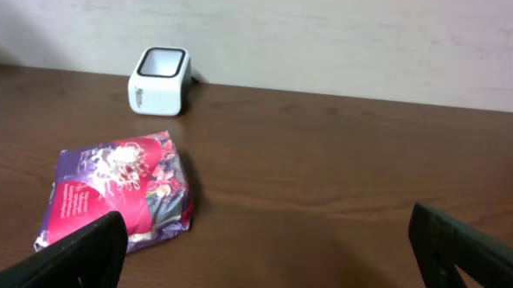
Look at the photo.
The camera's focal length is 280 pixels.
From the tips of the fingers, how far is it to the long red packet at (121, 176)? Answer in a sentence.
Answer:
I'd put it at 21.0 centimetres.
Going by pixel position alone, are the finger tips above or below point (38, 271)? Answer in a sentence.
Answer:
The finger tips appear above point (38, 271) in the picture.
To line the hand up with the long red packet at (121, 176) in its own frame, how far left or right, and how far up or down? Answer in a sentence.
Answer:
Move 13.1 centimetres left and 7.4 centimetres down.
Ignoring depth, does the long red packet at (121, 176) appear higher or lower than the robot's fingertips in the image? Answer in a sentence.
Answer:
In the image, the long red packet at (121, 176) appears higher than the robot's fingertips.
